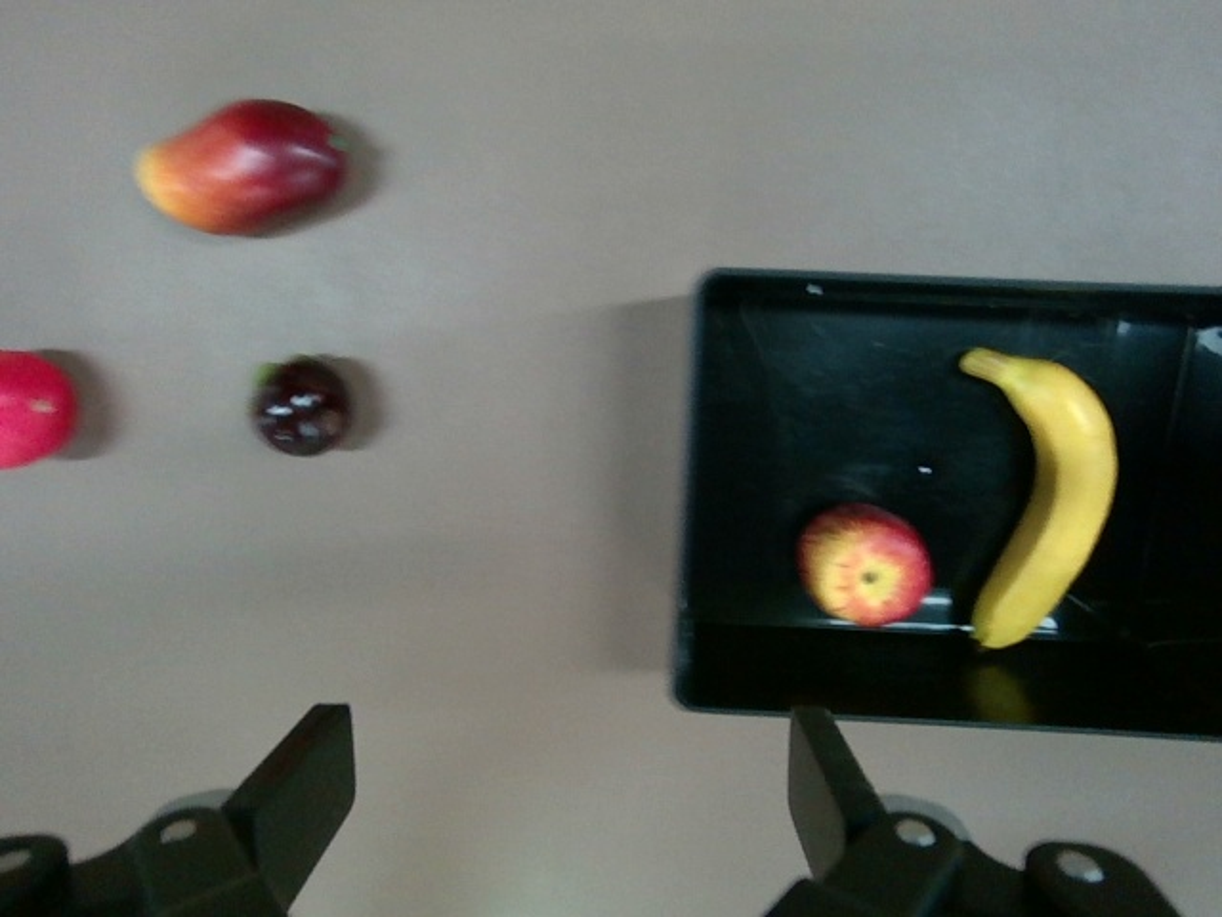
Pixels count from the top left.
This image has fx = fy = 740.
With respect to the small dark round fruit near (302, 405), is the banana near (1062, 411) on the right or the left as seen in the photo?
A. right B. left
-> A.
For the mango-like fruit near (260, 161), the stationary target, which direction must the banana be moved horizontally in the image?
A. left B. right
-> A.
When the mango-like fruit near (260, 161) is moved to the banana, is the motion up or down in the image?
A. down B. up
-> A.
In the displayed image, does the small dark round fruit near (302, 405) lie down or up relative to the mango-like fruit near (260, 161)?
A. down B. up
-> A.
